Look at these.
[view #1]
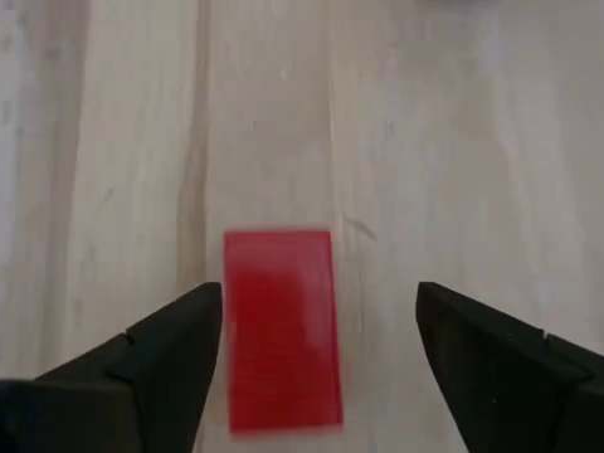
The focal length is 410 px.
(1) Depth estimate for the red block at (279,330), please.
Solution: 0.12 m
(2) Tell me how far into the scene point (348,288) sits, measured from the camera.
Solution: 0.14 m
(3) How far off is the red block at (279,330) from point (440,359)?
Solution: 0.05 m
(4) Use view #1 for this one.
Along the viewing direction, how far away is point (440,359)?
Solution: 0.10 m
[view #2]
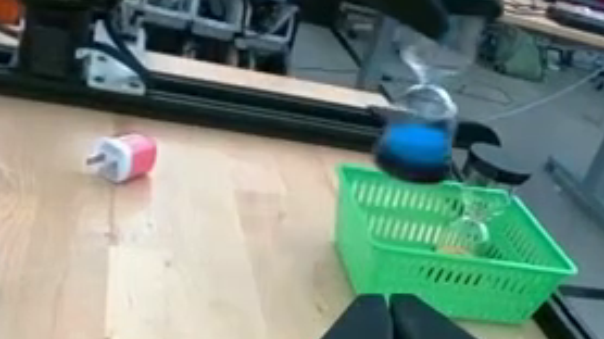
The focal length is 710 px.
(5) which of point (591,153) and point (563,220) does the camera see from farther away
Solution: point (591,153)
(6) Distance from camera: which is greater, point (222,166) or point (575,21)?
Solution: point (575,21)
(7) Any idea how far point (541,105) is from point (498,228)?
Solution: 3.94 m
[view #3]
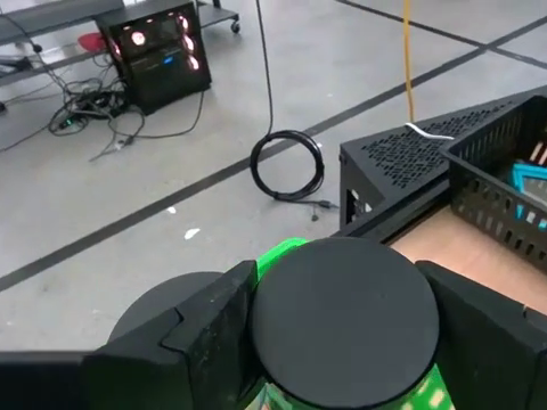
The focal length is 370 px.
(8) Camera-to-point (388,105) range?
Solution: 1.94 m
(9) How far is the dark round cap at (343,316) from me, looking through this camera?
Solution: 0.08 m
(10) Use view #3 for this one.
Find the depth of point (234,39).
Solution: 2.79 m
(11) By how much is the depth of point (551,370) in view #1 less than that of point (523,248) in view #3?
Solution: 0.15 m
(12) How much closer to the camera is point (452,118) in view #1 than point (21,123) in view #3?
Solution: 2.05 m
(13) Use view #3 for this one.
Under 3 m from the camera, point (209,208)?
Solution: yes
